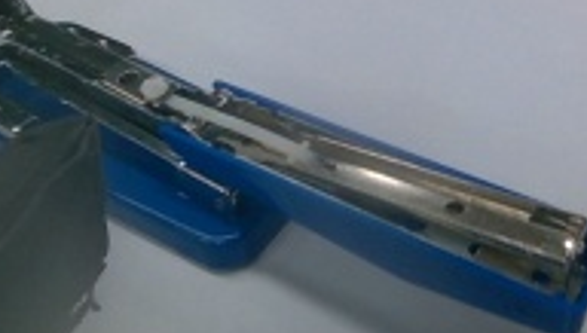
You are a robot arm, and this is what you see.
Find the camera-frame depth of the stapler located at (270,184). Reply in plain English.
The stapler located at (270,184) sits 16.8 cm from the camera.

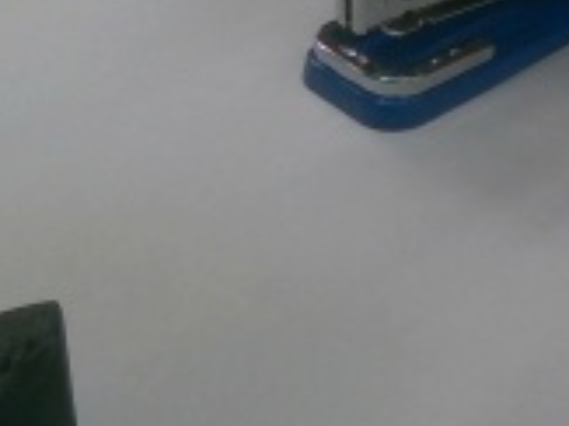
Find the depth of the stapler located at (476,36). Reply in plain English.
The stapler located at (476,36) sits 26.9 cm from the camera.

